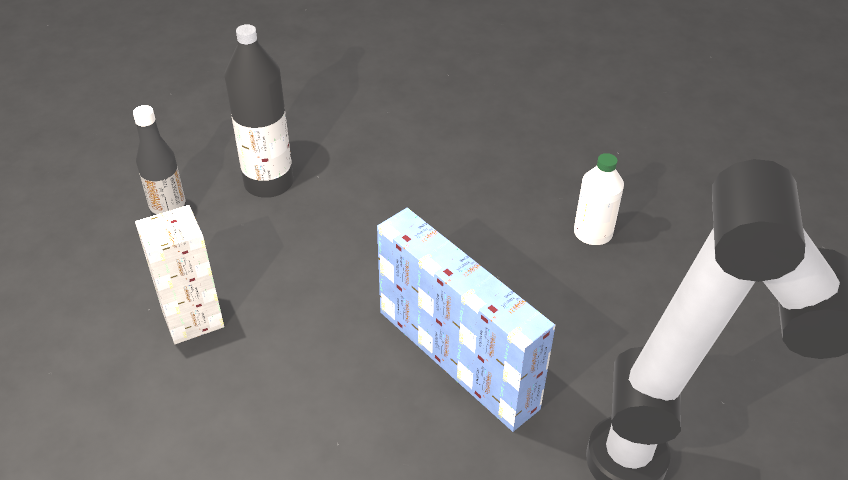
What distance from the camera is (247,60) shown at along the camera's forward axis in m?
1.425

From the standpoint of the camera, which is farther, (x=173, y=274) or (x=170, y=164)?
(x=170, y=164)

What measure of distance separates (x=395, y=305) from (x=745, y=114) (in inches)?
33.41

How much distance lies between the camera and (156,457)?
1249 mm

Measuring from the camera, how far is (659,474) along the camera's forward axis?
120.0cm

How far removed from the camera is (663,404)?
3.560ft

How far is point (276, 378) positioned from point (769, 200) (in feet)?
2.477

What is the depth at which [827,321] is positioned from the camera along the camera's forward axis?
959 mm

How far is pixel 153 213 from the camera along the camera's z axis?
1522 mm

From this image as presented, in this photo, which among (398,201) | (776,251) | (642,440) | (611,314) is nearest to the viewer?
(776,251)

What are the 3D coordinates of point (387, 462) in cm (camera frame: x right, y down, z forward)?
(-4.9, 30.1, 124.6)

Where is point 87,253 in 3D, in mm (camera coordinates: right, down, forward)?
(-550, 22, 1510)

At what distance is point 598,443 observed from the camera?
4.034 feet

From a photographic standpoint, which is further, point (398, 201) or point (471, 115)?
point (471, 115)

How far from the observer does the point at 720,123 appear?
5.774ft

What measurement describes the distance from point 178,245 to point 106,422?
272 mm

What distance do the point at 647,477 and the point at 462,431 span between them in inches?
10.03
